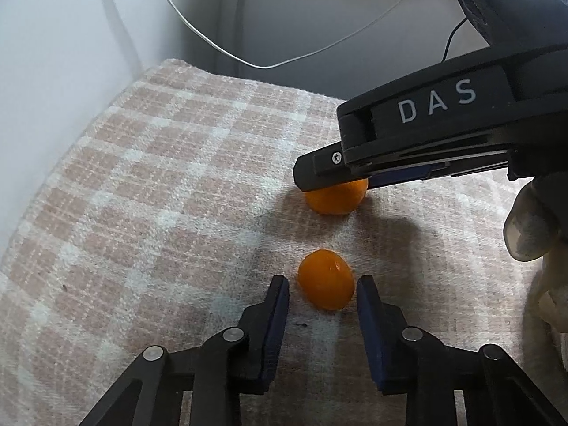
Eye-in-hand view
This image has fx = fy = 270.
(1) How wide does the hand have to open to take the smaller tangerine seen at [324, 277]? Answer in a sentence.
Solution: A grasp on the smaller tangerine seen at [324, 277] requires a jaw opening of about 23 mm.
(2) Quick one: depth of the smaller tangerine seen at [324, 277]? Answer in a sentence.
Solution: From the viewpoint of this photo, the smaller tangerine seen at [324, 277] is 116 mm away.
